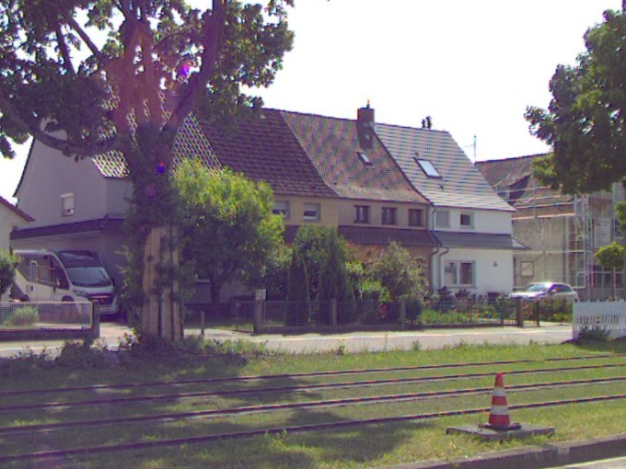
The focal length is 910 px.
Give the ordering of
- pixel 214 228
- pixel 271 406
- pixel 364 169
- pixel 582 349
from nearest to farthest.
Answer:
1. pixel 271 406
2. pixel 582 349
3. pixel 214 228
4. pixel 364 169

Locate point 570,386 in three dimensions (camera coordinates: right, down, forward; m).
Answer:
(3.56, 2.11, 13.85)

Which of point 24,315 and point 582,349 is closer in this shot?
point 582,349

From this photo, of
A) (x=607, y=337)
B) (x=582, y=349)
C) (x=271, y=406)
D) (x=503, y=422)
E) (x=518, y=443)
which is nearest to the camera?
(x=518, y=443)

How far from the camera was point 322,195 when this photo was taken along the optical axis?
4484cm

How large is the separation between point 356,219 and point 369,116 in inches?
355

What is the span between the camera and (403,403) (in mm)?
11487

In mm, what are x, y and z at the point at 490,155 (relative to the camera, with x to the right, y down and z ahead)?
(11597, -5102, 65291)

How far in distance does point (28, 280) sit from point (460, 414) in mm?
28114

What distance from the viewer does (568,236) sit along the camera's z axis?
57501 mm

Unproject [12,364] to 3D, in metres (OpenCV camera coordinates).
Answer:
(-4.68, 1.96, 13.57)

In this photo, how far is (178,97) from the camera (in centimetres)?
1838

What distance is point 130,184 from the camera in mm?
17836

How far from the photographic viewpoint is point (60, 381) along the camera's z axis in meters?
12.6

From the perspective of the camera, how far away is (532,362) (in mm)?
17336

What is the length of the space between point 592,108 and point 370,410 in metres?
18.9

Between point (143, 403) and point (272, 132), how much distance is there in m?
36.5

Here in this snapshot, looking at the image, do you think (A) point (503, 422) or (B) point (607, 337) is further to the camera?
(B) point (607, 337)

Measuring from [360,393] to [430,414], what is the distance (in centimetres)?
214

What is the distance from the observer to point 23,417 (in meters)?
9.16

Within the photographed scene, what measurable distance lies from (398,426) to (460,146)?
48231mm

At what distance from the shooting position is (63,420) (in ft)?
30.4

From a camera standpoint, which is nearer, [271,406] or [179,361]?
[271,406]
